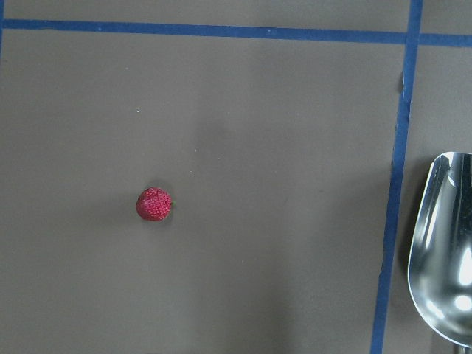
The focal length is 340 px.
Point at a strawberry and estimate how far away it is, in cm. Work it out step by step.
Position in the image: (155, 200)
Edges: (148, 220), (159, 188)
Size in the image = √((159 − 148)² + (220 − 188)²) = 34 px
Actual size ≈ 2.9 cm
Depth = focal length × actual size / size in the image = 340 × 2.9 / 34 = 29.0 cm
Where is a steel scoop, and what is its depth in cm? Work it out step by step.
Position in the image: (439, 263)
Edges: (439, 155), (439, 334)
Size in the image = 334 − 155 = 179 px
Actual size ≈ 14.2 cm
Depth = focal length × actual size / size in the image = 340 × 14.2 / 179 = 27.0 cm
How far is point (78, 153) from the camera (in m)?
0.336
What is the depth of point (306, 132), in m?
0.303
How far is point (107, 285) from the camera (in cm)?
33.6
